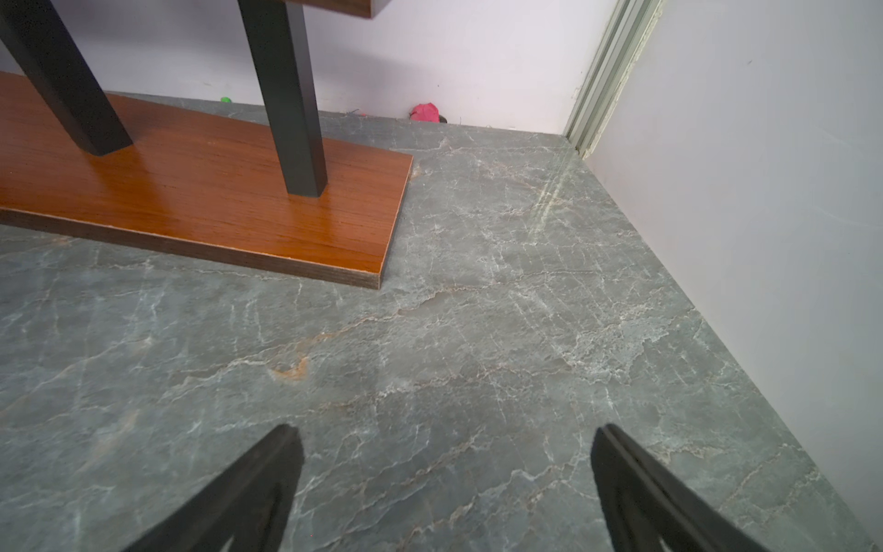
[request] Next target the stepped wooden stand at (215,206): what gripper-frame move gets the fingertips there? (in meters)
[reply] left by 0.164 m, up by 0.028 m, forward by 0.155 m
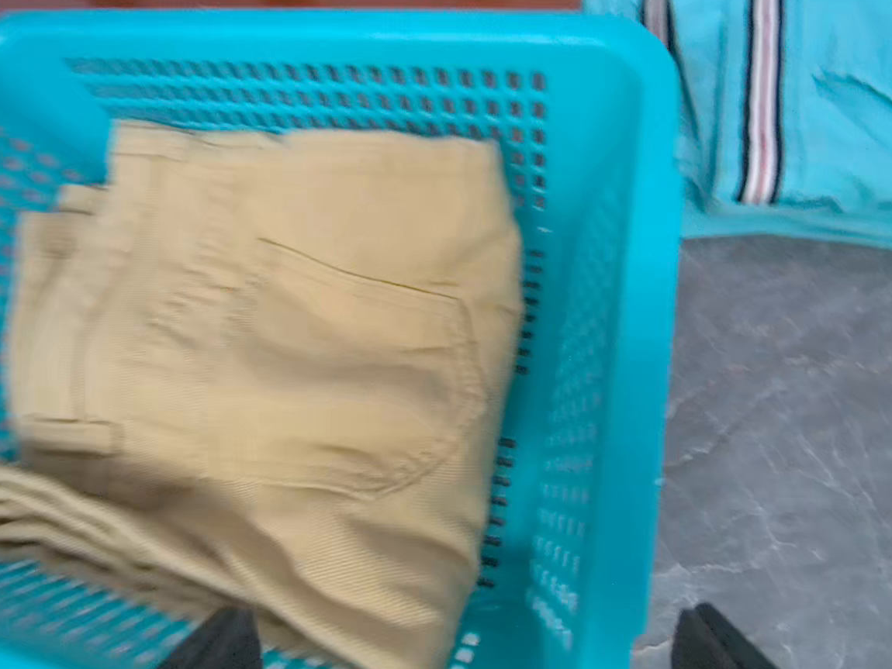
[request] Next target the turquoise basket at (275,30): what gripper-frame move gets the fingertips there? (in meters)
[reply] left by 0.076 m, up by 0.101 m, forward by 0.187 m
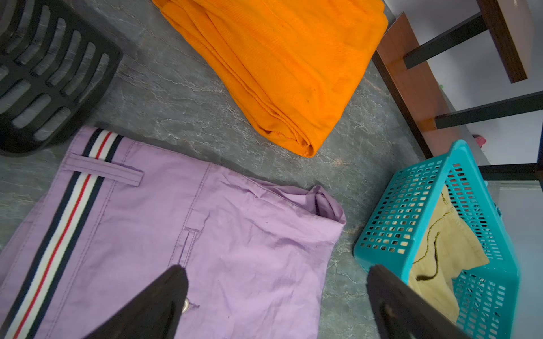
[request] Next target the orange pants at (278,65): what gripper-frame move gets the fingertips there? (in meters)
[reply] right by 0.009 m, up by 0.087 m, forward by 0.206 m
